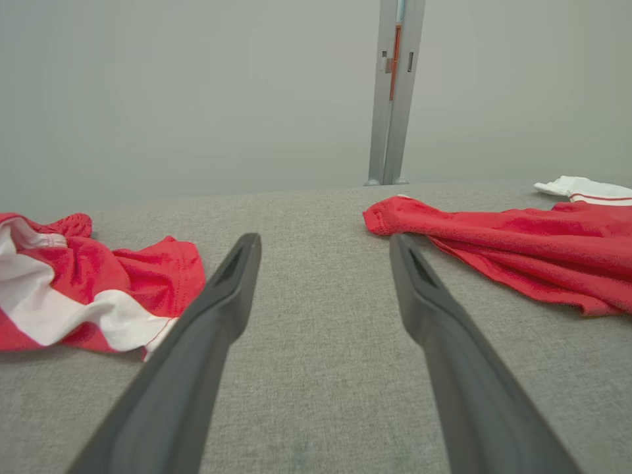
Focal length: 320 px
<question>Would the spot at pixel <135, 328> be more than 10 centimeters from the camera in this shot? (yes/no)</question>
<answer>yes</answer>
